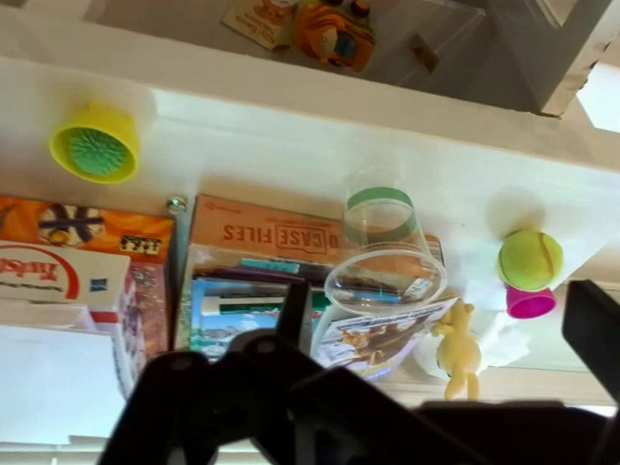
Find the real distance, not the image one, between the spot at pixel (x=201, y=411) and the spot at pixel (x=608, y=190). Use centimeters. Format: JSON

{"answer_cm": 45.7}

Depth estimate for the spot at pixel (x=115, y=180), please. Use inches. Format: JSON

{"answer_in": 15.5}

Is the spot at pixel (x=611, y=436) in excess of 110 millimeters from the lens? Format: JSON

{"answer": false}

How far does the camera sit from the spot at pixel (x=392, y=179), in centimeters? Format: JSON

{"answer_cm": 40.8}

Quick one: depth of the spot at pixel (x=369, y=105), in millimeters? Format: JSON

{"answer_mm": 383}

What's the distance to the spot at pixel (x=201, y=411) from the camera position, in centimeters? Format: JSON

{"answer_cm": 10.4}

